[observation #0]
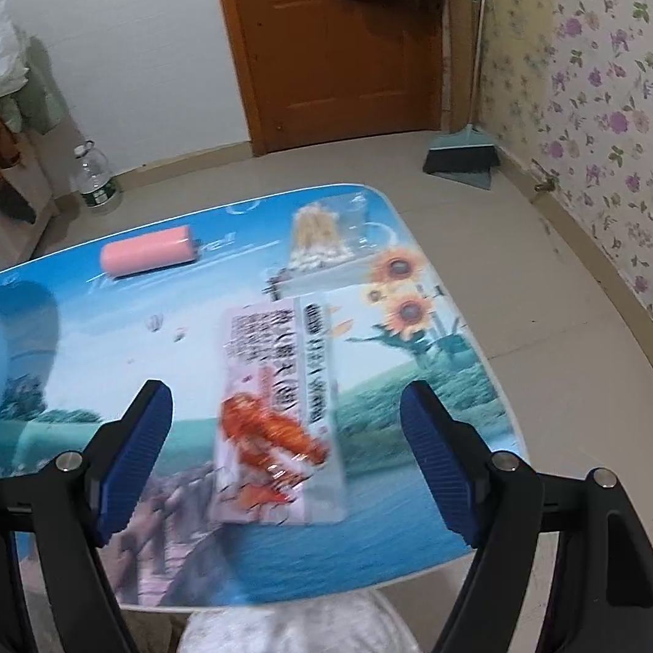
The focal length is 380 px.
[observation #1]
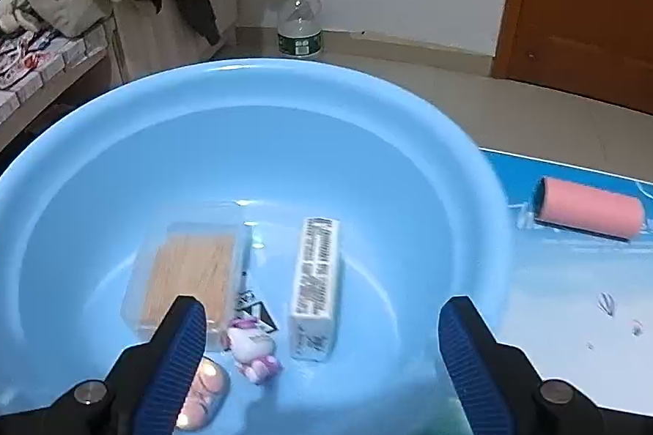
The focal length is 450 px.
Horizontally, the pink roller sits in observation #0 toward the left.
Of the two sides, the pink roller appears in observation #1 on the right.
